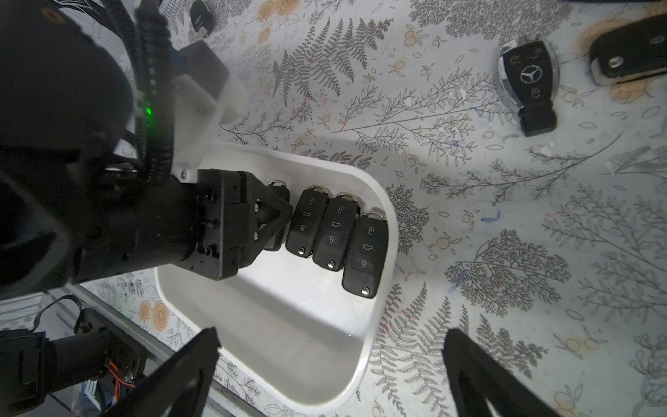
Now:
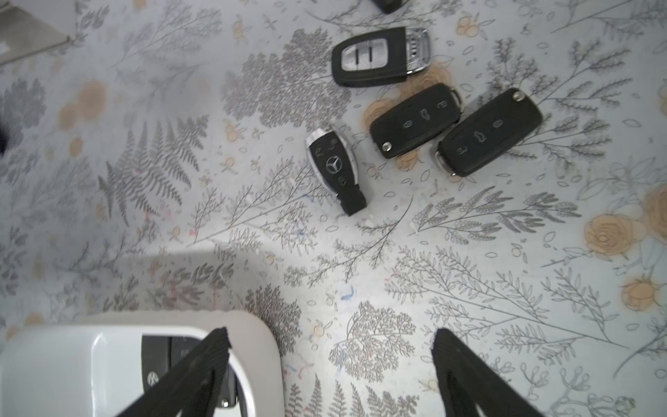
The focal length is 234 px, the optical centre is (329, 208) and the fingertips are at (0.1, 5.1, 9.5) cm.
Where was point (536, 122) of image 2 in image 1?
out of view
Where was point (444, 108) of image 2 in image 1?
out of view
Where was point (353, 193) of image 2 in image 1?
[545, 108]
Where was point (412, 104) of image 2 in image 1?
out of view
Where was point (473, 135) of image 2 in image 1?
out of view
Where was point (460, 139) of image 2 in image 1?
out of view
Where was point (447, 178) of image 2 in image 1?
out of view
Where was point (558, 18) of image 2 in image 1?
out of view
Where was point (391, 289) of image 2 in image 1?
[551, 226]
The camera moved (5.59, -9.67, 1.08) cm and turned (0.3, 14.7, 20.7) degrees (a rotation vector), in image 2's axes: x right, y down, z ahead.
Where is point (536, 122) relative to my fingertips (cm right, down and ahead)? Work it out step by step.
Same point in image 1: out of view, so can't triangulate
Depth ≈ 15.7 cm
Right of the camera ≈ 13.9 cm
Down from the camera ≈ -5.4 cm
From the fingertips = (right, down, depth) - fingertips = (13.9, -5.4, 15.7) - (0.1, 5.1, 9.5) = (13.8, -10.5, 6.2) cm
Between the fingers? no
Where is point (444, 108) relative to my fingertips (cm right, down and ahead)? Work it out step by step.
Same point in image 1: out of view, so can't triangulate
Depth ≈ 17.3 cm
Right of the camera ≈ 8.5 cm
Down from the camera ≈ -6.9 cm
From the fingertips = (right, down, depth) - fingertips = (8.5, -6.9, 17.3) - (0.1, 5.1, 9.5) = (8.4, -12.0, 7.8) cm
Between the fingers? no
